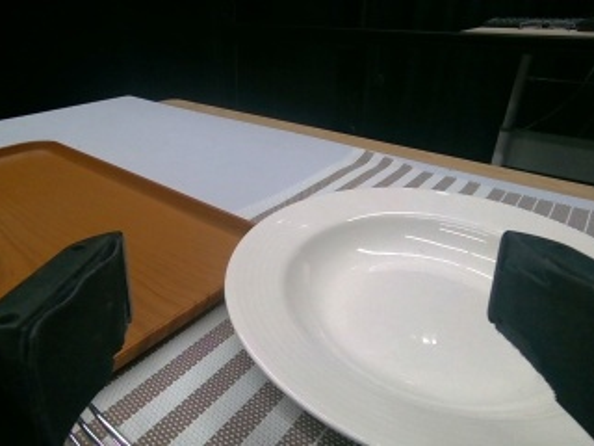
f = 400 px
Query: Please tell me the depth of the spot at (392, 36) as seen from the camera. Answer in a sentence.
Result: The spot at (392, 36) appears at a camera distance of 115.9 centimetres.
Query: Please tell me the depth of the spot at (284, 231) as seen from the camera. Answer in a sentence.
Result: The spot at (284, 231) appears at a camera distance of 24.7 centimetres.
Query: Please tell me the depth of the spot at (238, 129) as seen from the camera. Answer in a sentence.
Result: The spot at (238, 129) appears at a camera distance of 55.9 centimetres.
